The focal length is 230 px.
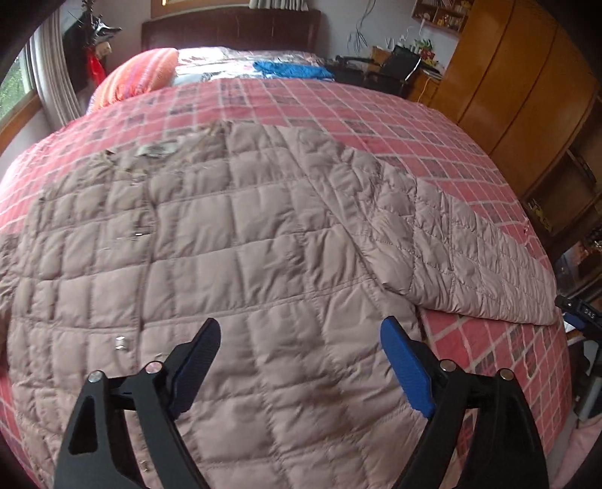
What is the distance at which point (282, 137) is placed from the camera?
274 mm

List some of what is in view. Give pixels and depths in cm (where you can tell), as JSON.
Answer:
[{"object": "beige quilted coat", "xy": [241, 241], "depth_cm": 19.3}, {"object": "striped orange pillow", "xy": [140, 75]}, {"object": "red plaid bedspread", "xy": [376, 116], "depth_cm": 36.9}, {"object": "dark headboard", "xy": [229, 29]}, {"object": "blue cloth", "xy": [294, 69], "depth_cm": 110.6}]

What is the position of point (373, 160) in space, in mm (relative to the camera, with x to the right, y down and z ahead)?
(98, -130, 277)

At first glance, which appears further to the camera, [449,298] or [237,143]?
[237,143]

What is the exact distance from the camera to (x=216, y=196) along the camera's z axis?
21.3 centimetres

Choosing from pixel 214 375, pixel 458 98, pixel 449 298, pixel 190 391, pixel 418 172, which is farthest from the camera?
pixel 458 98

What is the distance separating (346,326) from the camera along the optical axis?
0.555 ft

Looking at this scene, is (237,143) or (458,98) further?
(458,98)

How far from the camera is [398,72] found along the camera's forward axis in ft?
4.728

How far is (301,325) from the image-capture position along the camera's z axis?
0.544 ft

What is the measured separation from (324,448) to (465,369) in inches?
6.53

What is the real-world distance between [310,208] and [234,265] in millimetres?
93

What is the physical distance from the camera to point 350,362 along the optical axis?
0.152m

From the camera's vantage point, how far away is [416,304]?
193 mm

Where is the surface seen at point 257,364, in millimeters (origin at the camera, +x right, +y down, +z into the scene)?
(-29, 72, 142)

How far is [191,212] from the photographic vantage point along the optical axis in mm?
200

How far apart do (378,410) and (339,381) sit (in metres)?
0.039

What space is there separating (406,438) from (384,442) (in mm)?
20
